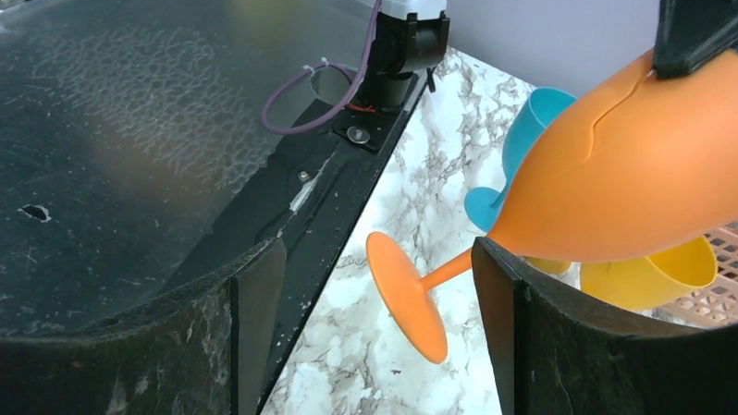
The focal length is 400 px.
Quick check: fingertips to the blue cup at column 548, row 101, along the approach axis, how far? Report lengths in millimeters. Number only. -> 269
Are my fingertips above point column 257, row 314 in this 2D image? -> yes
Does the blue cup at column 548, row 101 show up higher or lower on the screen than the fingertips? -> higher
